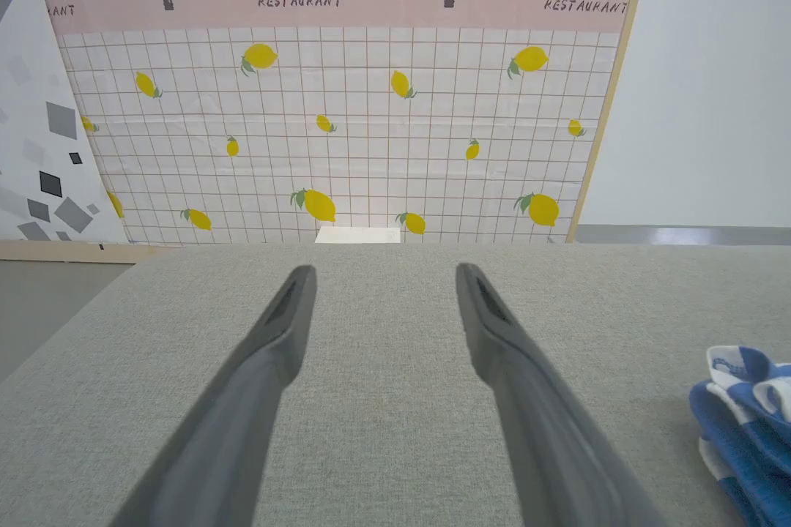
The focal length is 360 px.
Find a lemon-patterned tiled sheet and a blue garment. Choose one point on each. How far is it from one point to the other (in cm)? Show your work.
Lemon-patterned tiled sheet: pixel (271, 130), depth: about 85.1 cm
Blue garment: pixel (765, 405), depth: about 16.6 cm
Gap in the image plane: about 56.5 cm
Depth gap = 85.1 - 16.6 = 68.5 cm
Total distance = sqrt(gap in the image plane^2 + depth gap^2) = sqrt(56.5^2 + 68.5^2) = 88.8 cm
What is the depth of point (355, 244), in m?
0.457
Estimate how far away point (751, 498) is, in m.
0.163
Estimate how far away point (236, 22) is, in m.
0.742
